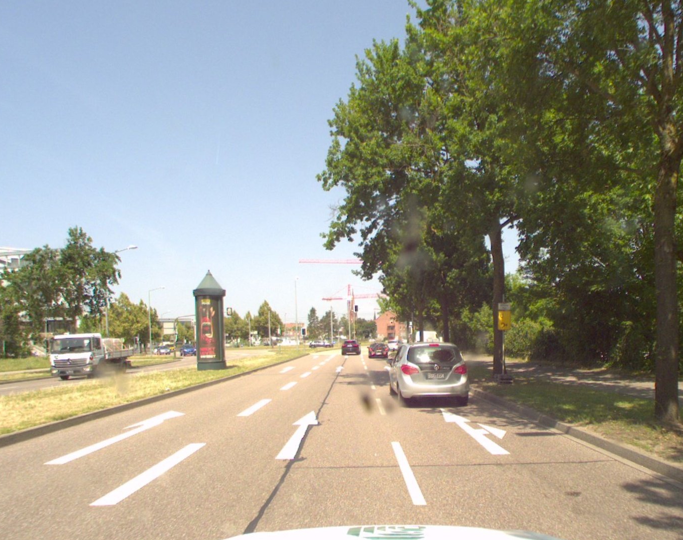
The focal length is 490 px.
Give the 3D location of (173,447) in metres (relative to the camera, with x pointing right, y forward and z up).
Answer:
(-2.50, 7.18, -2.62)

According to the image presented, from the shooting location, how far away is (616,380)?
48.0 ft

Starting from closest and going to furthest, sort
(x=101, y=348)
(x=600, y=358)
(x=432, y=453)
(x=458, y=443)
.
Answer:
1. (x=432, y=453)
2. (x=458, y=443)
3. (x=600, y=358)
4. (x=101, y=348)

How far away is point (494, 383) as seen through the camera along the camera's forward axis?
1514 centimetres

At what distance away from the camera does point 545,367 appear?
70.2ft

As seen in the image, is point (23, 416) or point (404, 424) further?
point (23, 416)

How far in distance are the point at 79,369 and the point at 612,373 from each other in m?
27.1

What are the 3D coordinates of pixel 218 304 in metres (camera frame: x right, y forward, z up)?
(-6.52, 26.82, -1.90)

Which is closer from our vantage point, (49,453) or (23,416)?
(49,453)

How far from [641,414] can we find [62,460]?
9.32m

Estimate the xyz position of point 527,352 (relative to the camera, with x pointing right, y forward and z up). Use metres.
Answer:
(11.00, 27.46, -4.73)

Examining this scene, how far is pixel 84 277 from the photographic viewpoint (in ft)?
120

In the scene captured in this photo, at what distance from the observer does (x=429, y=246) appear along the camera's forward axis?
78.4 feet

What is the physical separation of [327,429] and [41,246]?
112 ft

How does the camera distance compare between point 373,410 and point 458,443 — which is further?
point 373,410

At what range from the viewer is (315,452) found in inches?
265

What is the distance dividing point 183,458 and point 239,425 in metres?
2.65

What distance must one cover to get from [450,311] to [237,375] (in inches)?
540

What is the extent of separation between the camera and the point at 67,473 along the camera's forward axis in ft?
19.4

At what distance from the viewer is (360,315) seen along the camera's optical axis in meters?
62.2

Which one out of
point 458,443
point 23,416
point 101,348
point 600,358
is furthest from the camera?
point 101,348

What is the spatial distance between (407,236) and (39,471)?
1727 centimetres

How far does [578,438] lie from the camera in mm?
7122
